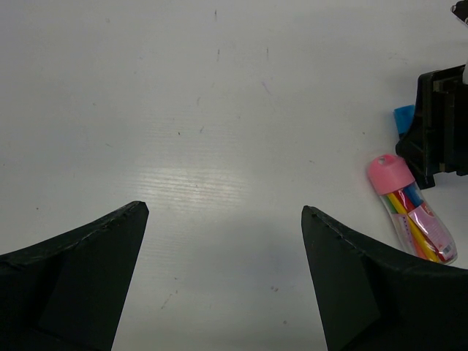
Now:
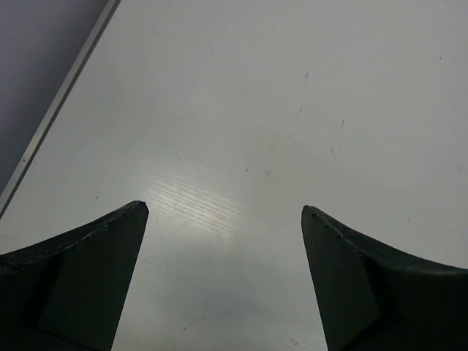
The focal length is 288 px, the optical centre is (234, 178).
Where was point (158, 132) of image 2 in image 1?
[77, 124]
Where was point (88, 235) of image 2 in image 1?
on the gripper
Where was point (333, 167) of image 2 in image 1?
[269, 101]
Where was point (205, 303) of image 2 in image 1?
[176, 278]
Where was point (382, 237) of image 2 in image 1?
[339, 158]
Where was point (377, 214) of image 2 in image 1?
[328, 137]
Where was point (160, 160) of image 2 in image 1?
[88, 152]
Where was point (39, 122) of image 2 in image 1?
out of view
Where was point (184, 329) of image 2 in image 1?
[163, 308]
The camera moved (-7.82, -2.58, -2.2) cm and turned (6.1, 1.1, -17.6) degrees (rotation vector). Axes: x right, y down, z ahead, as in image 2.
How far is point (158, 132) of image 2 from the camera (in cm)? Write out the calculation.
In image 1: (77, 124)
Lens distortion: small
Corrected for the turn = (77, 124) rotated by (-6.1, -1.1, 17.6) degrees = (92, 109)
Disparity in x = 92 - 158 = -66 px
Pixels from centre = 92 - 234 = -142 px
Depth = (focal length * move right - pixels from centre * move ahead) / disparity = (288 * (-7.82) - (-142) * (-2.2)) / (-66) = (-2252.16 - 312.4) / (-66) = -2564.56 / (-66) = 38.9 cm
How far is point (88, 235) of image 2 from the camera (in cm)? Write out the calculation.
In image 1: it moves with the camera, so can't triangulate
Estimated depth ~ 9.5 cm
